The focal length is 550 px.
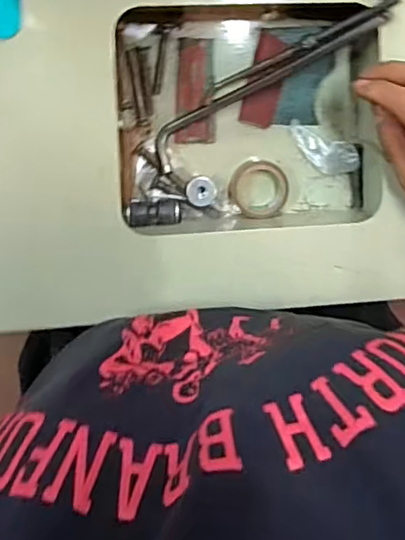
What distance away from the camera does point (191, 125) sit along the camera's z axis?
0.421 meters

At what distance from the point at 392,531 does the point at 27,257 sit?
10.80 inches

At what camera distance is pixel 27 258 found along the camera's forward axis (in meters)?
0.401

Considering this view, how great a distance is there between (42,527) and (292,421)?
10.9 centimetres

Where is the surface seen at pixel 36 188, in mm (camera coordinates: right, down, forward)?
(-115, -58, 385)

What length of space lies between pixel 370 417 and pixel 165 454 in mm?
93

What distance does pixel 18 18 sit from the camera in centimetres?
34.1

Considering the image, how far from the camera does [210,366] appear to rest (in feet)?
1.068

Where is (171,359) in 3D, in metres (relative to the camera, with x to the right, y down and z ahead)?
(-0.017, 0.046, 0.341)

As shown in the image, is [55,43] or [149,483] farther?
[55,43]

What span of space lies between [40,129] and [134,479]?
22.0cm

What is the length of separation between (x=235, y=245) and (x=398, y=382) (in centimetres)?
17.1

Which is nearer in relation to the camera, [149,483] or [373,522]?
[373,522]

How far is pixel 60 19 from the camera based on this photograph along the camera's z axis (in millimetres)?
342

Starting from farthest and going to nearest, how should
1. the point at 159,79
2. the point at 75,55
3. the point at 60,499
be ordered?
the point at 159,79 → the point at 75,55 → the point at 60,499

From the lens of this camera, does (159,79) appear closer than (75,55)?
No

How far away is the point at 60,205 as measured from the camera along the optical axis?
39.1 cm

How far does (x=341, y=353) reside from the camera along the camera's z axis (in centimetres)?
29.3

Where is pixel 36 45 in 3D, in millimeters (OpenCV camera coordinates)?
(-112, -150, 347)

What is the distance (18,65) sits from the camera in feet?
1.149

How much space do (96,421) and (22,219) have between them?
16.2 cm

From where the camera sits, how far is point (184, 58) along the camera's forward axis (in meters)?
0.403

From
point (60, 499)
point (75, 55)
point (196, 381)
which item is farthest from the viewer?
point (75, 55)
